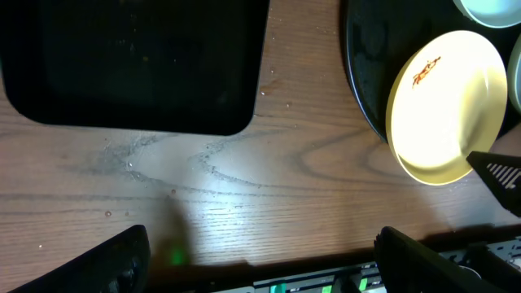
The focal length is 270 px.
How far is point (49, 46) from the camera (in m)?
0.216
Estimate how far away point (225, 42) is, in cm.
25.3
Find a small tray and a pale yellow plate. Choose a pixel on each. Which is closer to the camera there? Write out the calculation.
Small tray: pixel (391, 27), depth ≈ 29.2 cm
Pale yellow plate: pixel (448, 97), depth ≈ 33.8 cm
Compare the depths: 29.2 < 33.8
Answer: small tray
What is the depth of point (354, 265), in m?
0.400
